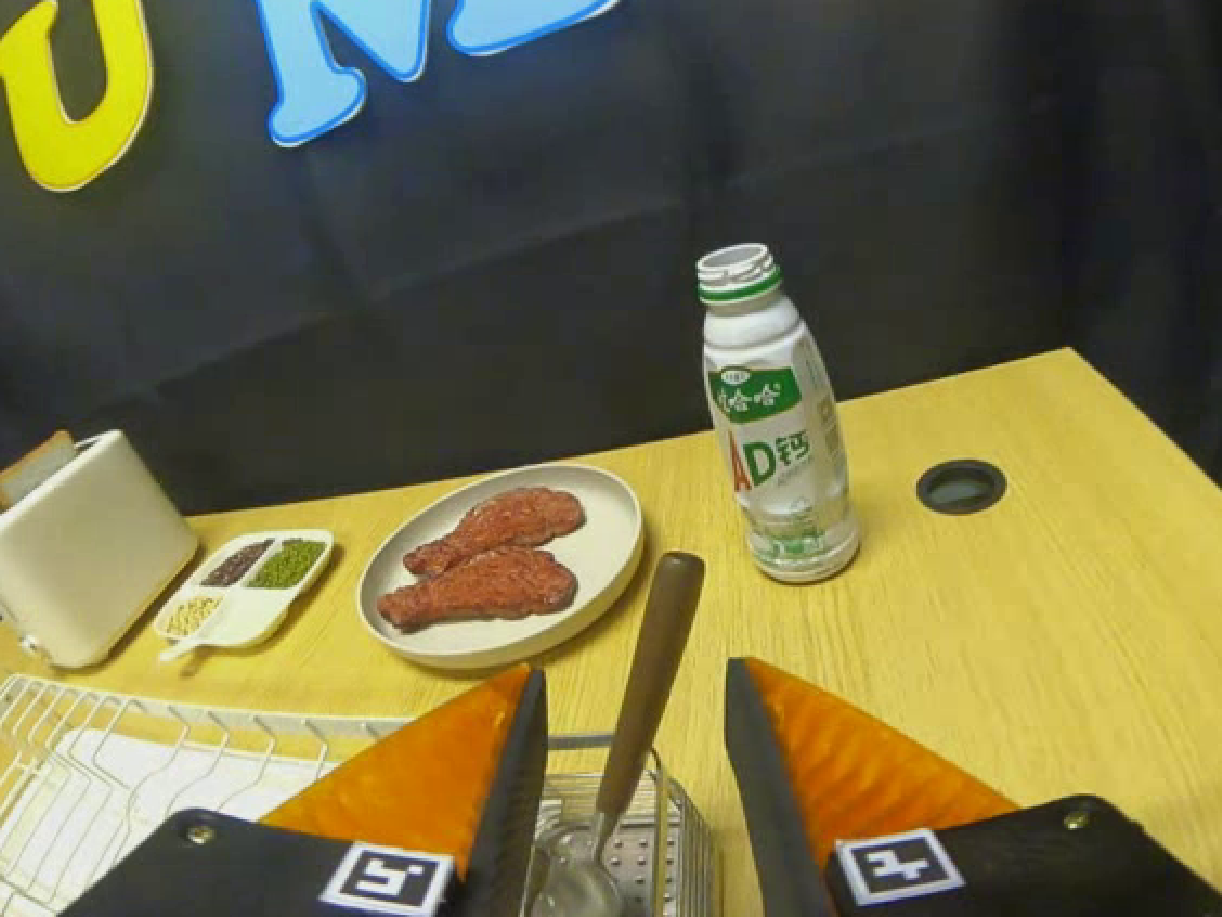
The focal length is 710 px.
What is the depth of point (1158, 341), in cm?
51.8
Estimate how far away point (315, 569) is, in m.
0.51
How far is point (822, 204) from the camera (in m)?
0.51
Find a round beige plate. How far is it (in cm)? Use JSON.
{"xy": [603, 543], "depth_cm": 44.5}
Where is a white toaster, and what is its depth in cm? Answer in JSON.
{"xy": [74, 549], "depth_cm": 47.2}
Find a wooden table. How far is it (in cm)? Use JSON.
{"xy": [1132, 666], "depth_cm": 22.4}
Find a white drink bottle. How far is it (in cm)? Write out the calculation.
Location: (776, 417)
Opposite edges: (716, 429), (835, 397)
Size in the image = √((835 − 716)² + (429 − 397)²) = 123 px
Physical size ≈ 5.7 cm
Distance = focal length × physical size / size in the image = 710 × 5.7 / 123 = 32.9 cm
